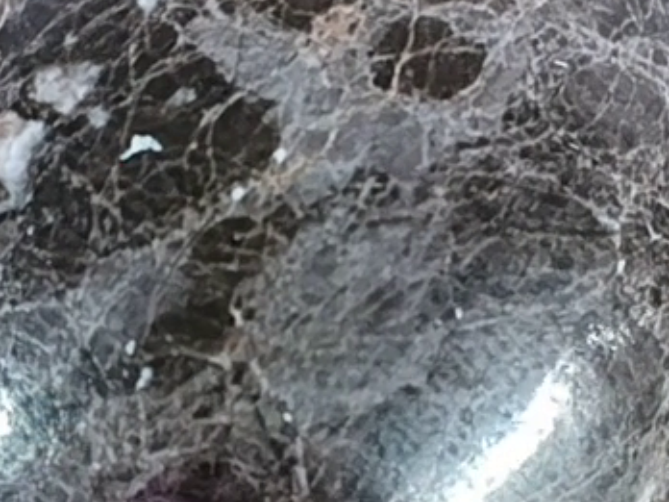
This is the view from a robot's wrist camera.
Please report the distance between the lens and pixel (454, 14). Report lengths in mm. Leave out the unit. 105
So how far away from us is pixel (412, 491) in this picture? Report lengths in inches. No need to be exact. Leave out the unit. 4
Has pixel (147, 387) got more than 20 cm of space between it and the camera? No.
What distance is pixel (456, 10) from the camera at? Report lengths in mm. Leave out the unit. 106
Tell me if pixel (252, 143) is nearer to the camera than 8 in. Yes.
